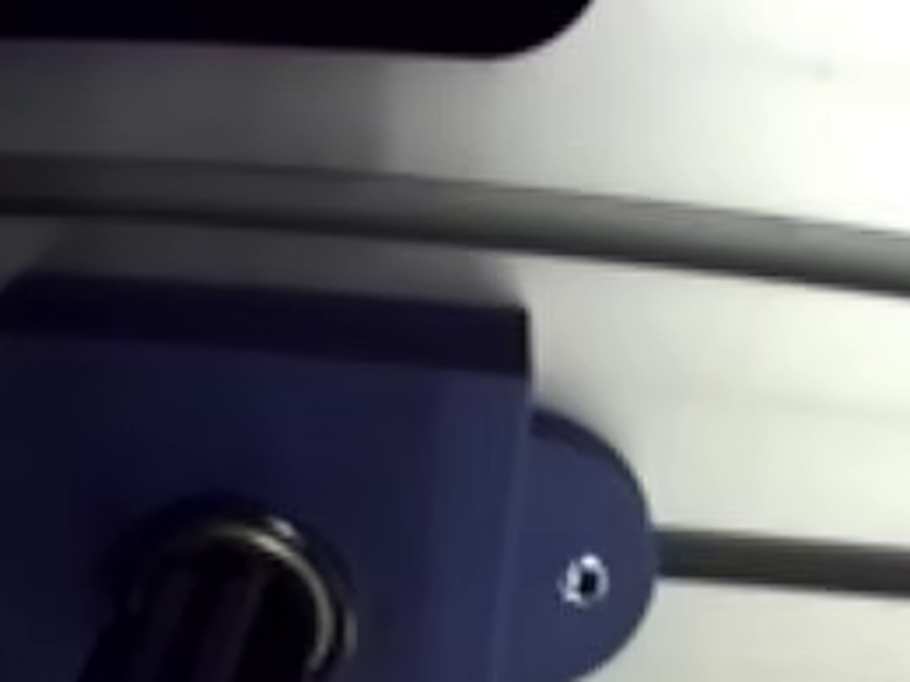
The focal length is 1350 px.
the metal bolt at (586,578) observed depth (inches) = 7.8
